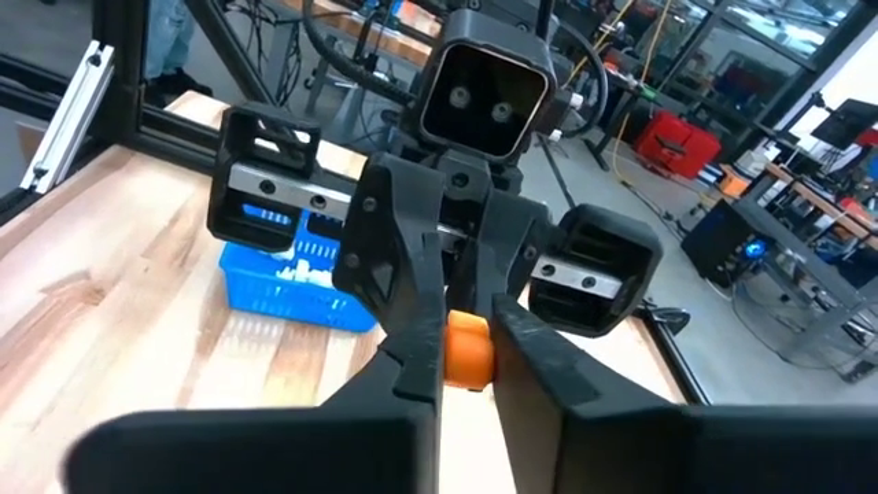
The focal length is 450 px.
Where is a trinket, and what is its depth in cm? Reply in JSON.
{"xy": [468, 360], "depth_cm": 9.7}
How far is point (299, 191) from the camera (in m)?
0.178
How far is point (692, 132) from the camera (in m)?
4.683
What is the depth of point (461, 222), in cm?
18.8
